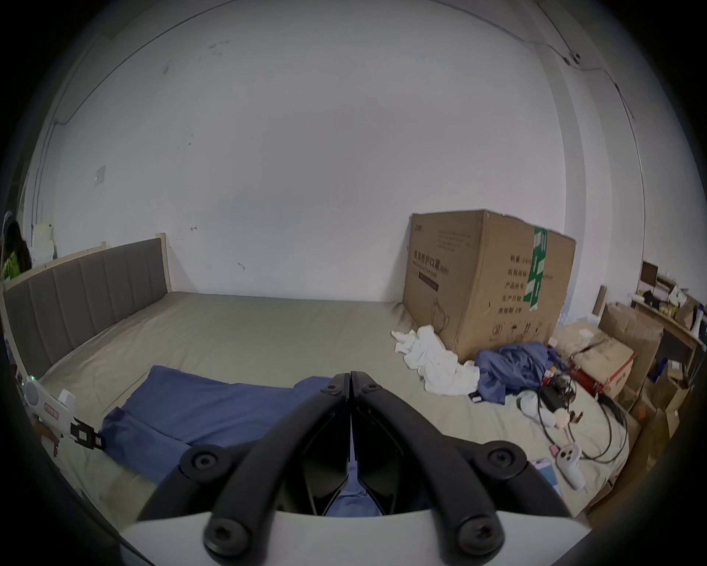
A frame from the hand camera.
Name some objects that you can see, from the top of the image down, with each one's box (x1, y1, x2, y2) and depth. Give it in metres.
large cardboard box: [404, 210, 575, 362], 0.511 m
white cloth: [391, 325, 480, 396], 0.612 m
dark blue crumpled cloth: [475, 342, 557, 404], 0.460 m

